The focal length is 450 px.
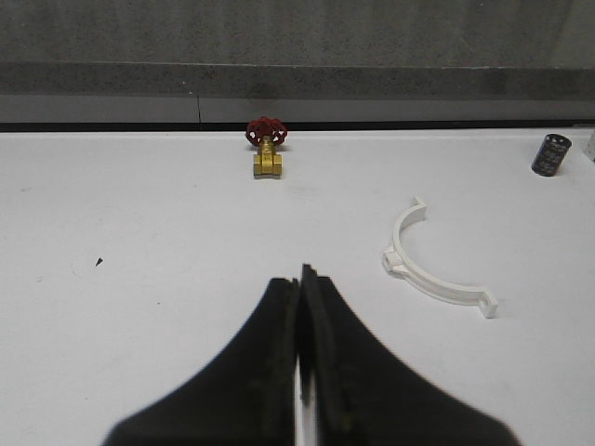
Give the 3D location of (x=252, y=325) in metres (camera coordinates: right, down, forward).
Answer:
(-0.009, 0.025, 0.094)

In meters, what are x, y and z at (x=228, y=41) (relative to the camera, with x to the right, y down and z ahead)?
(-0.093, -0.213, 0.606)

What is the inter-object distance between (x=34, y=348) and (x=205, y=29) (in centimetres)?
42.2

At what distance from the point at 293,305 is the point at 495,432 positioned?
0.185 feet

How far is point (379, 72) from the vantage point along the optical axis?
575 mm

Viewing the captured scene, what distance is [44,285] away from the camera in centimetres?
41.2

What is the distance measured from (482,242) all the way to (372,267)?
126mm

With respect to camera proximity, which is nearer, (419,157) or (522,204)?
(522,204)

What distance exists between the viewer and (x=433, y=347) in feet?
1.262

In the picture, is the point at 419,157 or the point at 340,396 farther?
the point at 419,157

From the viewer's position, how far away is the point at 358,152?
596 mm

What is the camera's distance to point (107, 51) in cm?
55.8

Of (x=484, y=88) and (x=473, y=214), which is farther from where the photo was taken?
(x=484, y=88)

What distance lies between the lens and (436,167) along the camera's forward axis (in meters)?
0.578

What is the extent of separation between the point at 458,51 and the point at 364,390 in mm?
628

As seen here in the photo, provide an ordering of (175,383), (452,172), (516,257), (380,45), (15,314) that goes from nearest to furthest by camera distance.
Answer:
(175,383), (15,314), (516,257), (452,172), (380,45)

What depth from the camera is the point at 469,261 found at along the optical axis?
18.15 inches

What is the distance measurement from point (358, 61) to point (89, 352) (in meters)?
0.439

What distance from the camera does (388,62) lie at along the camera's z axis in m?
0.581

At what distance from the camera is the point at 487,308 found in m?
0.406

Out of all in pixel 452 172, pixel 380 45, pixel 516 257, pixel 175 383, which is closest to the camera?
pixel 175 383

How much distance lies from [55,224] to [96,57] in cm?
21.0

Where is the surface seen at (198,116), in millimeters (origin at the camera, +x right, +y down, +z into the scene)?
(-133, -115, 610)
